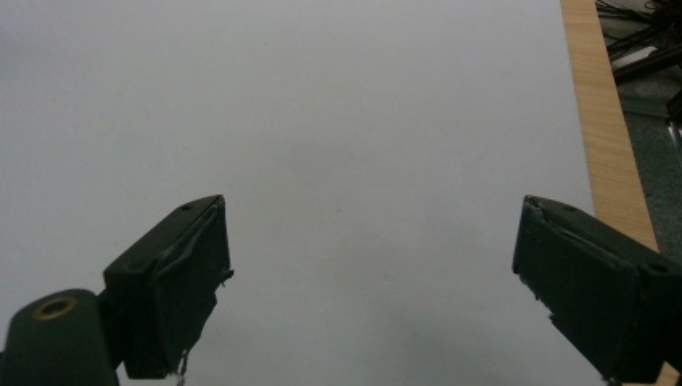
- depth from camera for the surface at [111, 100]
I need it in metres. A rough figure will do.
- 0.21 m
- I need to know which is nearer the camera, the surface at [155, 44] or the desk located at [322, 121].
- the desk located at [322, 121]
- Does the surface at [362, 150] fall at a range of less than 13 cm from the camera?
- nope
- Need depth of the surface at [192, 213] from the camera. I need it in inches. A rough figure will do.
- 3 in
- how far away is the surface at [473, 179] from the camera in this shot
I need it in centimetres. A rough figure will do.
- 18 cm
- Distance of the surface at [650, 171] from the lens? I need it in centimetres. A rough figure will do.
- 97 cm
